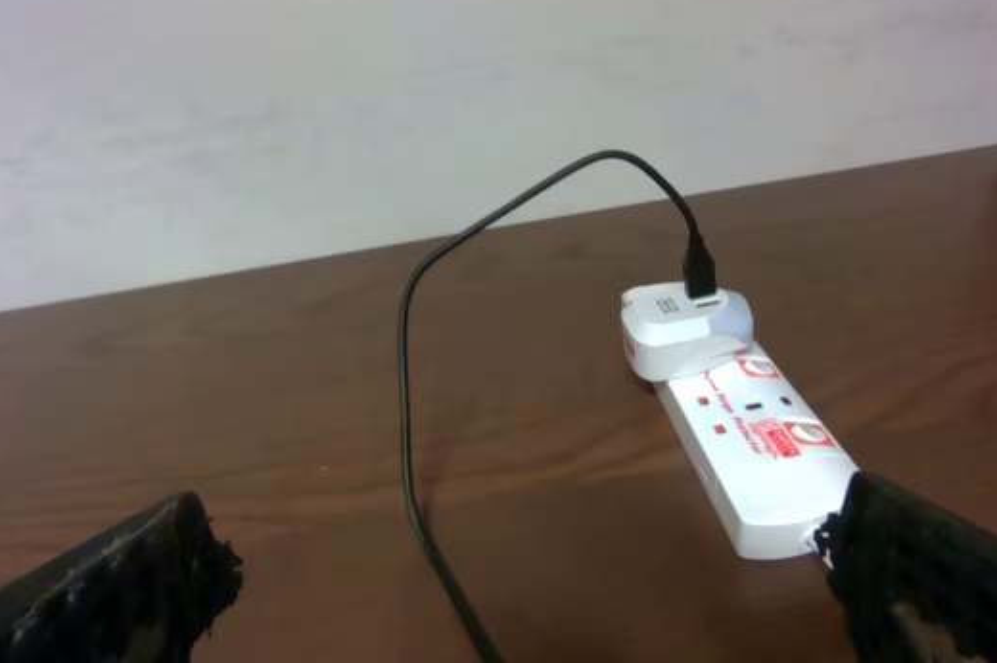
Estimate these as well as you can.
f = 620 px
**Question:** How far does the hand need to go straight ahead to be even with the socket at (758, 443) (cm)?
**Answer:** about 16.7cm

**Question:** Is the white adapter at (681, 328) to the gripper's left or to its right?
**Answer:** right

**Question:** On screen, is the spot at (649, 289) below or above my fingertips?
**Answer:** above

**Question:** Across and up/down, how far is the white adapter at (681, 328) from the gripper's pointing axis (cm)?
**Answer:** 9.0cm right, 7.3cm down

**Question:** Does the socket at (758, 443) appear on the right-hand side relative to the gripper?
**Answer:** yes

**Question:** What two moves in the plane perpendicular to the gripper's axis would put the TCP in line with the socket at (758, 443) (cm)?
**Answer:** 11.5cm right, 10.4cm down

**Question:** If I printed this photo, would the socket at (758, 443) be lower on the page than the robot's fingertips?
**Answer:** no

